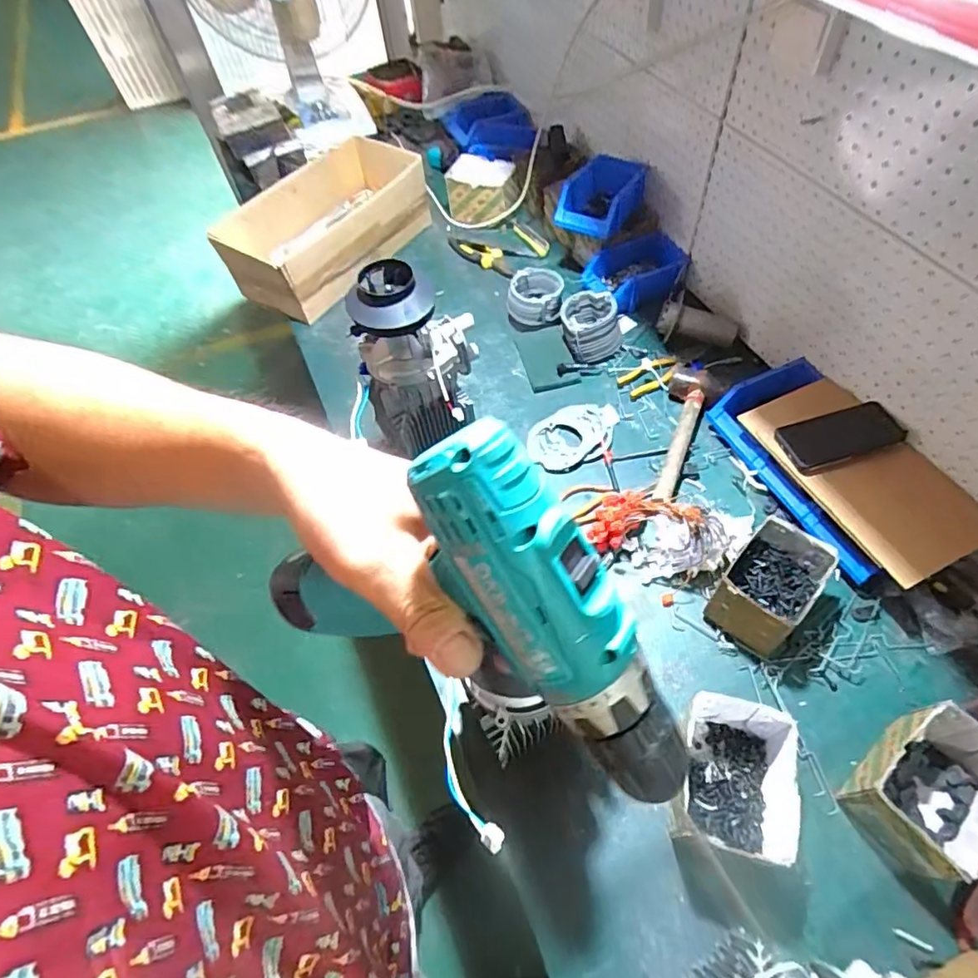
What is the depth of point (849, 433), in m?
0.799
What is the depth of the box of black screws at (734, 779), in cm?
62.3
